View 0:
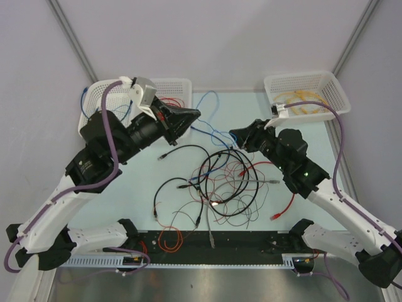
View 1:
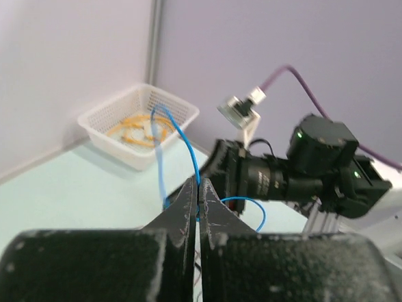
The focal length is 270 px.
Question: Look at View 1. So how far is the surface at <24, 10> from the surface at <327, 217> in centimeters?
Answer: 96.4 centimetres.

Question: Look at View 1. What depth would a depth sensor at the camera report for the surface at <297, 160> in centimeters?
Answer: 32.1 centimetres.

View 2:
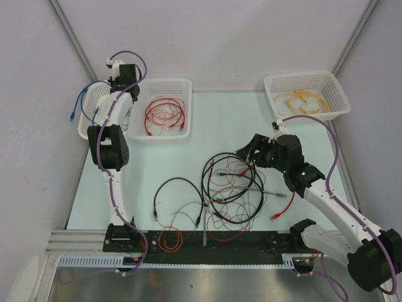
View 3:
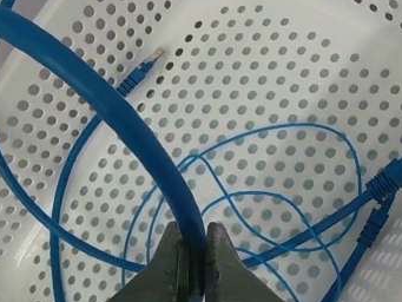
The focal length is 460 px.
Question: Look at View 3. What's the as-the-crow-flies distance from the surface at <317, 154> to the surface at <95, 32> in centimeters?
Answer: 15.7 centimetres.

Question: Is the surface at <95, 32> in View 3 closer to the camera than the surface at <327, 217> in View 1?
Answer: Yes.

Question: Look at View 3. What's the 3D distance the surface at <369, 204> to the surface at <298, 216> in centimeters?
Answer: 4.1 centimetres.

